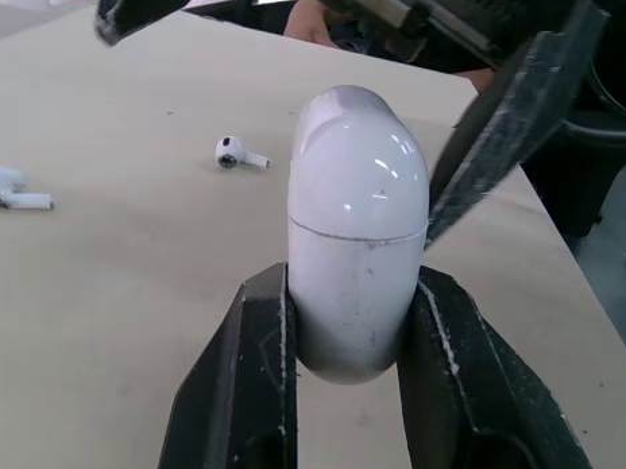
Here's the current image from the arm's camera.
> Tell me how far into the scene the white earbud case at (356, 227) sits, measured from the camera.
About 2.8 in.
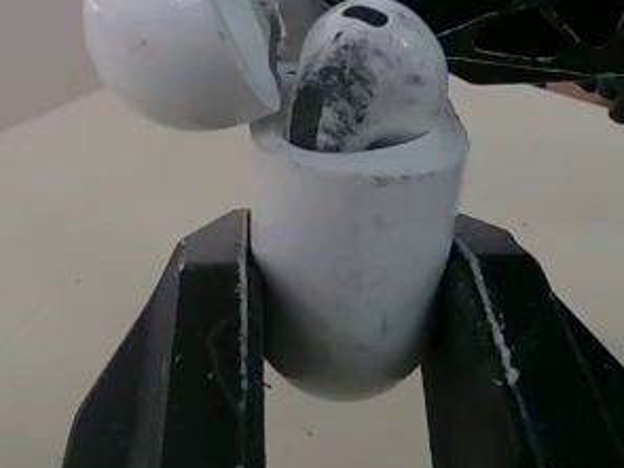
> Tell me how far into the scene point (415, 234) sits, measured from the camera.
About 2.9 in.
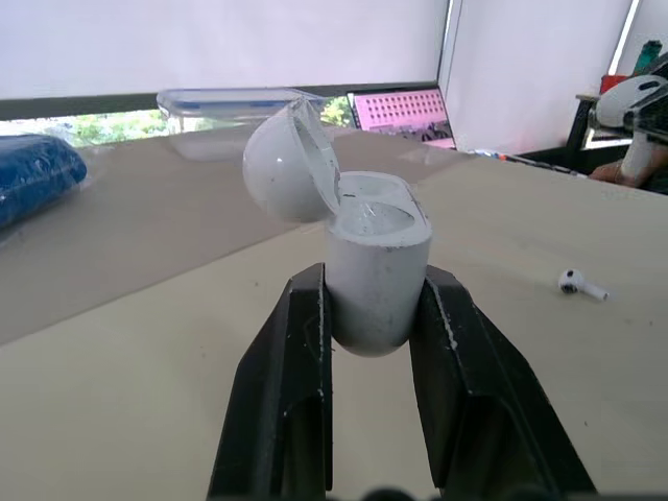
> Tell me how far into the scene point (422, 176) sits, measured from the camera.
About 19.6 in.
